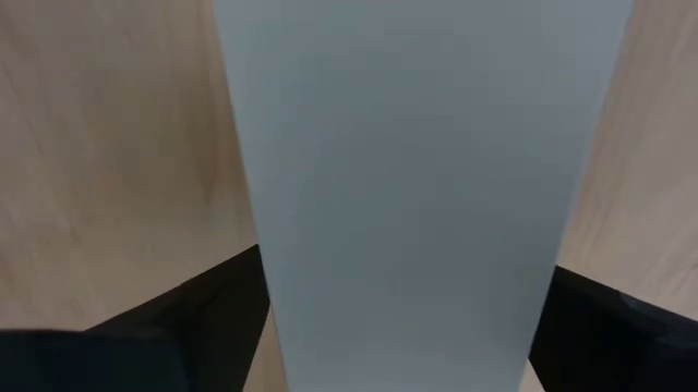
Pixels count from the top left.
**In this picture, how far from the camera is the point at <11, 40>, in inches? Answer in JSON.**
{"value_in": 3.5}

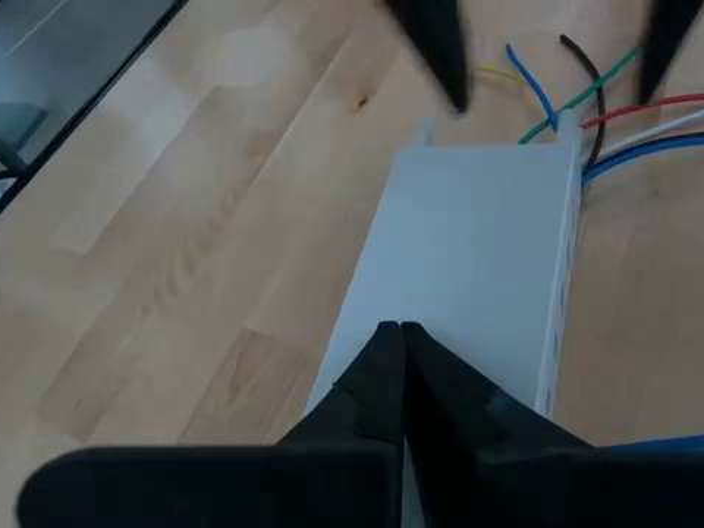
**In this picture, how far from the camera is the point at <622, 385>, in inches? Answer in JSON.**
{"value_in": 5.6}

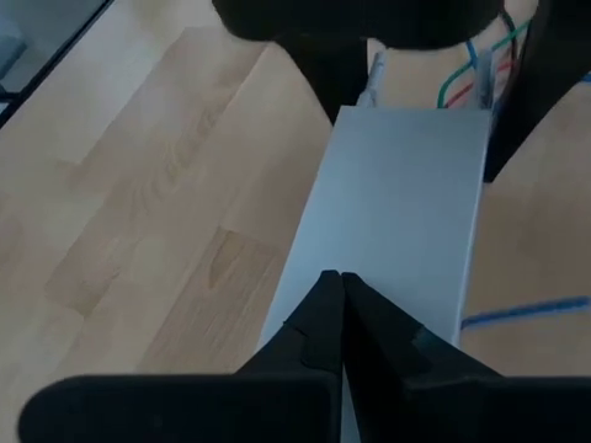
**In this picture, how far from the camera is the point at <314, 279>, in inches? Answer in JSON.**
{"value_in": 4.3}

